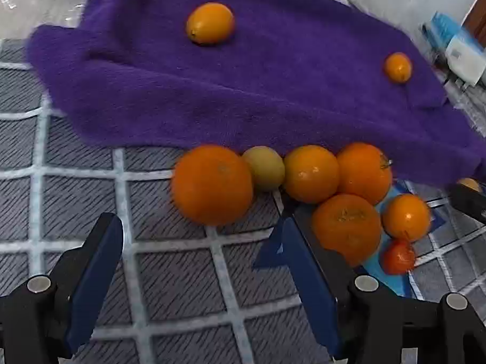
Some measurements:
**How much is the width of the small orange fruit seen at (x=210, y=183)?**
Just about 0.038 m.

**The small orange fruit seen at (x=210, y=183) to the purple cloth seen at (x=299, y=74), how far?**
roughly 0.156 m

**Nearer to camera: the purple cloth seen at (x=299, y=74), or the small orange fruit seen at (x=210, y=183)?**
The small orange fruit is in front.

